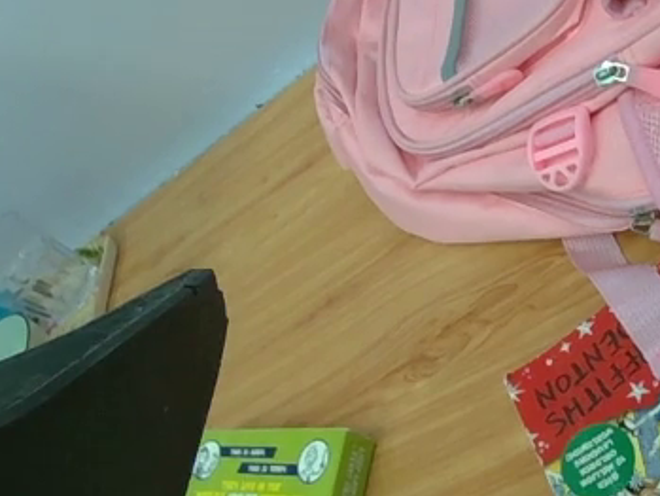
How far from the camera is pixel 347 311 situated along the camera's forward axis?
0.524 meters

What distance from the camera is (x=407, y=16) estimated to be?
51.1 cm

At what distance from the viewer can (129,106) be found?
2.565 ft

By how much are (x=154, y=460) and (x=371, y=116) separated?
402mm

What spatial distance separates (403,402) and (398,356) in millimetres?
29

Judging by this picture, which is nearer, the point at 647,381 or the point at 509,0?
the point at 647,381

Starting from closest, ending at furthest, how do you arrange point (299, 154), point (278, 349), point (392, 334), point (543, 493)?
point (543, 493)
point (392, 334)
point (278, 349)
point (299, 154)

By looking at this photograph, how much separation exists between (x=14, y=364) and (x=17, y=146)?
767mm

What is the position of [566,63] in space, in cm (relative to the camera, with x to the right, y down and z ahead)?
(11.5, -8.9, 37.6)

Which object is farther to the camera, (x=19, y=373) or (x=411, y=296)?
(x=411, y=296)

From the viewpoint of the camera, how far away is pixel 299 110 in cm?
70.0

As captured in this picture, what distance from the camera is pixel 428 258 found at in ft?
1.612

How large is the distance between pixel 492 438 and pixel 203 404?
0.277 meters

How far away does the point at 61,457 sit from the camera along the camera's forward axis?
0.099 metres

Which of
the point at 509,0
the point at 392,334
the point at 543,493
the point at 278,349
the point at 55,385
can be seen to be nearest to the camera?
the point at 55,385

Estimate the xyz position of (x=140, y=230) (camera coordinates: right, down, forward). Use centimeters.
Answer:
(-17.4, -1.9, 80.9)

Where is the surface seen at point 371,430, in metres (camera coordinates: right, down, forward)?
(0.025, 0.101, 0.460)

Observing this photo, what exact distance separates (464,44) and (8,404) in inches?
15.49

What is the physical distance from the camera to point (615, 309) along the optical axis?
0.335 metres

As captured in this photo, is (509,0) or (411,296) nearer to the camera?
(509,0)

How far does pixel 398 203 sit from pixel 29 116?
44.9 cm

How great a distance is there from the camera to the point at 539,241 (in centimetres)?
43.0

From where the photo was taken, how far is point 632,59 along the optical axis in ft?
1.124
